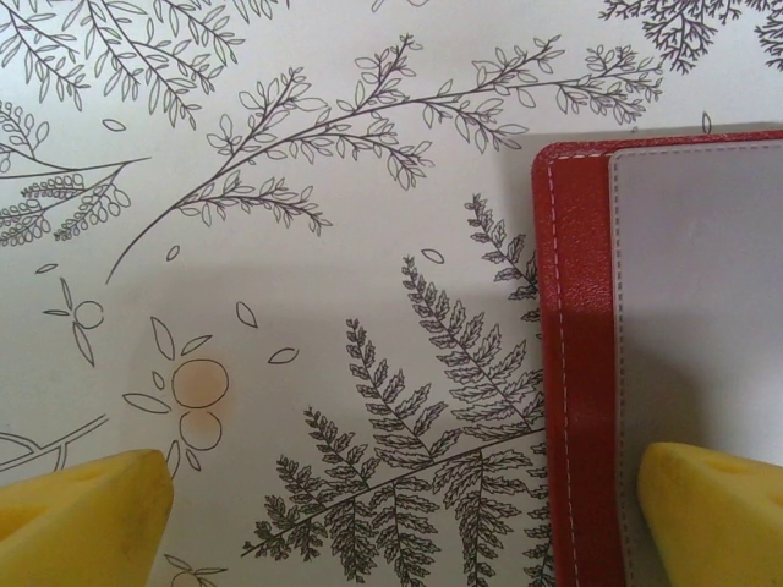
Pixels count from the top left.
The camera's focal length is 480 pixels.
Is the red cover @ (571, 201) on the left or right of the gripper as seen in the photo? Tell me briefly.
From what I can see, right.

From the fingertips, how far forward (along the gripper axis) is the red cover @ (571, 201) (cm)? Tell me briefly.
2.1 centimetres forward.

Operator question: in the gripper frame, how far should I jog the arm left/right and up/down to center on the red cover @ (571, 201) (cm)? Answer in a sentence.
Go 3.2 centimetres right and 4.8 centimetres up.

